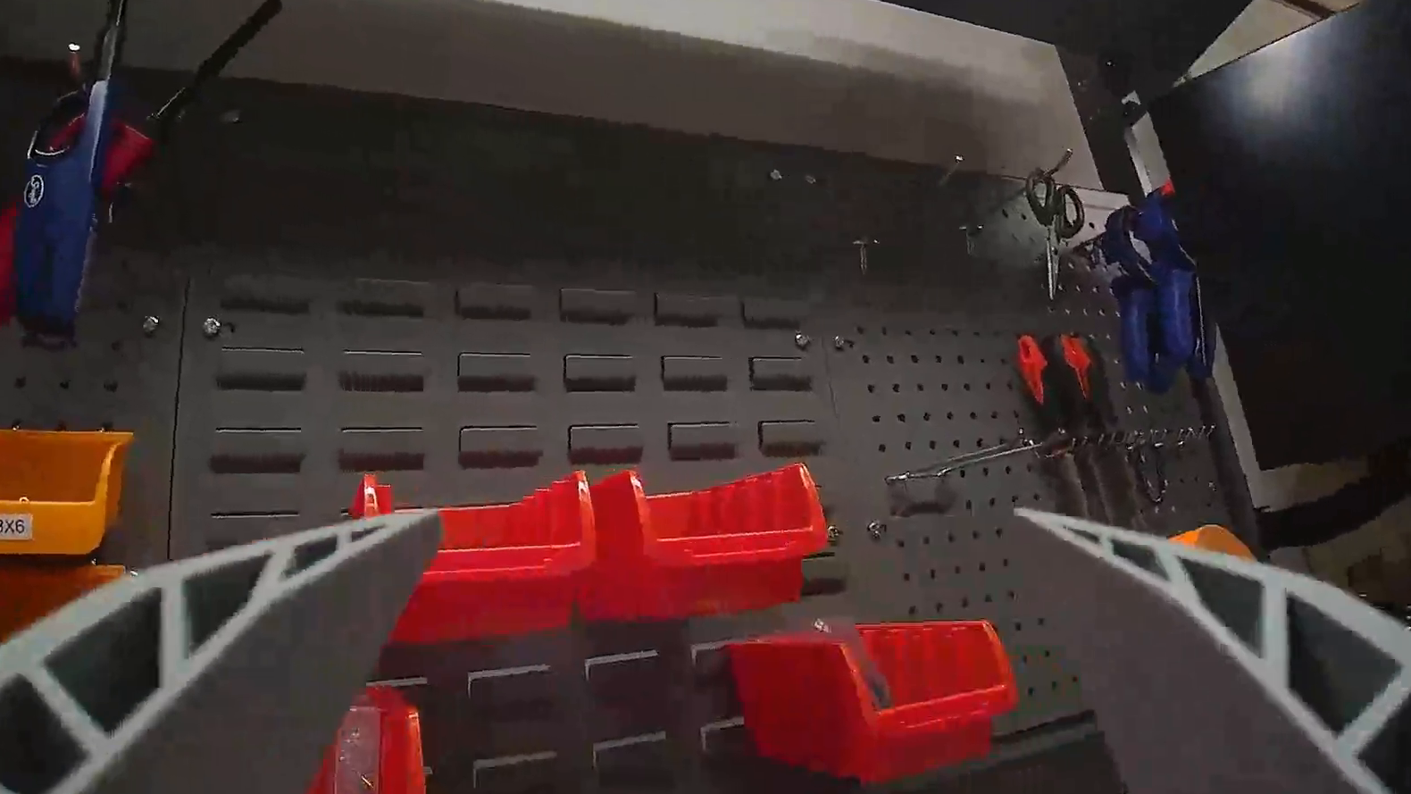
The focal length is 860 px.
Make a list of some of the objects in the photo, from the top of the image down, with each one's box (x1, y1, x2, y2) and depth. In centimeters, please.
scissors: [1023, 163, 1085, 305], 74.2 cm
blue pliers: [1095, 190, 1214, 392], 79.6 cm
red plastic bin: [579, 464, 827, 621], 43.8 cm
red plastic bin: [356, 472, 597, 644], 38.8 cm
red plastic bin: [729, 622, 1016, 782], 48.6 cm

